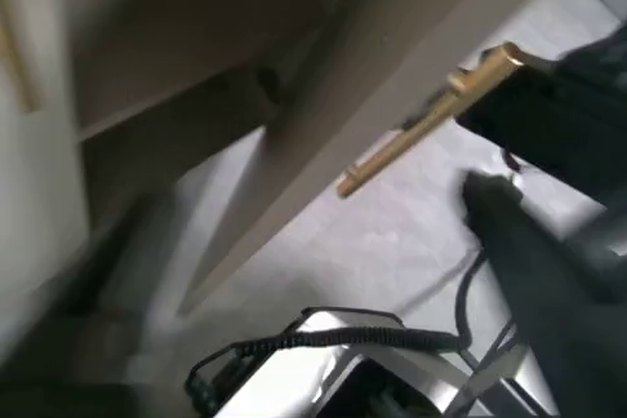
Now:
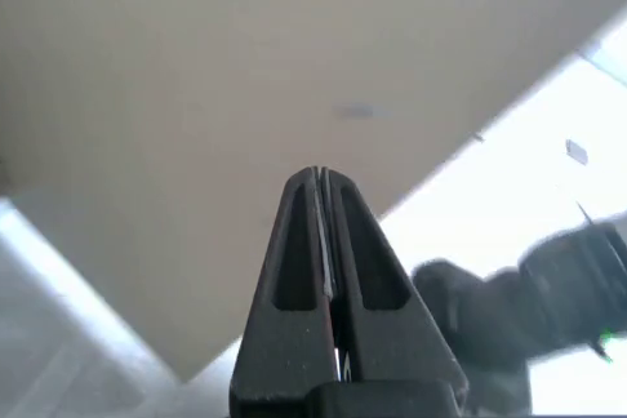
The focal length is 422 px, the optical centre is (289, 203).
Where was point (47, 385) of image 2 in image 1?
[252, 283]
